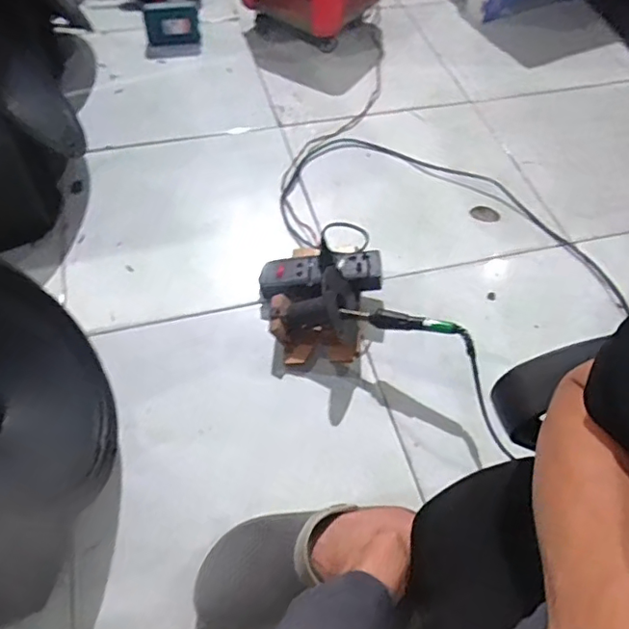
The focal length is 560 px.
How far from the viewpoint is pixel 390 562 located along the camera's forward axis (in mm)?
511

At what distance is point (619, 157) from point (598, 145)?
4.3 centimetres

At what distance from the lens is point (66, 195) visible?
91.2cm

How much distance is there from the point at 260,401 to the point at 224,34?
0.867 meters

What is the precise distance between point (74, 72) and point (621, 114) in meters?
1.062

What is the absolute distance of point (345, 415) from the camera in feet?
2.352

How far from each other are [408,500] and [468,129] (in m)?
0.723

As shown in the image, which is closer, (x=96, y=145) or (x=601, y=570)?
(x=601, y=570)

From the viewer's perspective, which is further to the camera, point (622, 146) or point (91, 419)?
point (622, 146)

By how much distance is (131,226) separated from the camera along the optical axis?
0.872 metres

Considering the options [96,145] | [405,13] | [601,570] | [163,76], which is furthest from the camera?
[405,13]

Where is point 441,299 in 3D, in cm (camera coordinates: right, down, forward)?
(18.8, -2.3, 82.1)

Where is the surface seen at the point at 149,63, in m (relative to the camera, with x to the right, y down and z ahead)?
(-0.330, -0.504, 1.127)

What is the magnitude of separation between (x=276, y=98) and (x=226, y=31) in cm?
26.3

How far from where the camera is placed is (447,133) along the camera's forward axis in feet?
3.473

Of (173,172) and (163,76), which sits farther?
(163,76)

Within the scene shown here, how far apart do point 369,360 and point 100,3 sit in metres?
1.012

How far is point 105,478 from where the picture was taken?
63.6cm

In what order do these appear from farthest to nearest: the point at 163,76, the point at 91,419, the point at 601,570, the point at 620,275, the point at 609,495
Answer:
the point at 163,76
the point at 620,275
the point at 91,419
the point at 609,495
the point at 601,570

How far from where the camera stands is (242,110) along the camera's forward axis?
107.5 cm

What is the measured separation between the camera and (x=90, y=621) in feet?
1.862

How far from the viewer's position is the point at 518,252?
2.891ft

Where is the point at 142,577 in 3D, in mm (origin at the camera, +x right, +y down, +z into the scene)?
(-184, 281, 592)
